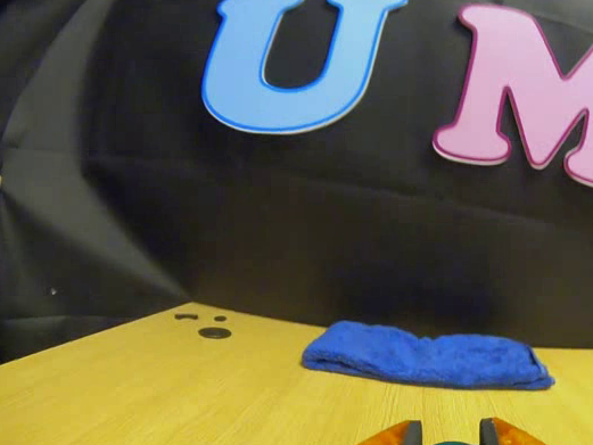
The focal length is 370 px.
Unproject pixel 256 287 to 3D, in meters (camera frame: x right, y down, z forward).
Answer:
(-0.079, 0.130, 0.678)

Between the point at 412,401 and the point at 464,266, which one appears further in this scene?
the point at 464,266

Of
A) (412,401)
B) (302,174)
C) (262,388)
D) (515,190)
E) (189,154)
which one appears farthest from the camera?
(189,154)

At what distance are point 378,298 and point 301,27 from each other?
56.8 cm

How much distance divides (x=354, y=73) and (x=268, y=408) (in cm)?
55.1

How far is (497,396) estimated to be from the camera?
35.5 cm

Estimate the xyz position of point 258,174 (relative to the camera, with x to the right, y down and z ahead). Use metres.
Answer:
(-0.070, -0.092, 0.639)

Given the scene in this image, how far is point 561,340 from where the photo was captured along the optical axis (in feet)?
1.662

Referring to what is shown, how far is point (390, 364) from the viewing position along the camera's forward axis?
0.443 metres

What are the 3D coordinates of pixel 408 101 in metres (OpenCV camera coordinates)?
(0.161, -0.222, 0.546)

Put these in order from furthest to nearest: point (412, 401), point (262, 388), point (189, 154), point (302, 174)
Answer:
point (189, 154)
point (302, 174)
point (262, 388)
point (412, 401)

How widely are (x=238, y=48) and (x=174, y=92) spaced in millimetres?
155

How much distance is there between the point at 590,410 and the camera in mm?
274

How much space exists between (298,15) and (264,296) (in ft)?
1.918

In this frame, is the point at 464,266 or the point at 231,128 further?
the point at 231,128

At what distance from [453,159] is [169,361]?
21.14 inches

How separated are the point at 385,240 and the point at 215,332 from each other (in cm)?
34.0

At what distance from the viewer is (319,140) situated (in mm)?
598

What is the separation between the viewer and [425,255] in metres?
0.566

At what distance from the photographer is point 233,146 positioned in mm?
646

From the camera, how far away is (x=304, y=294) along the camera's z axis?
647mm

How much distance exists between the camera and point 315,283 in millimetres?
636
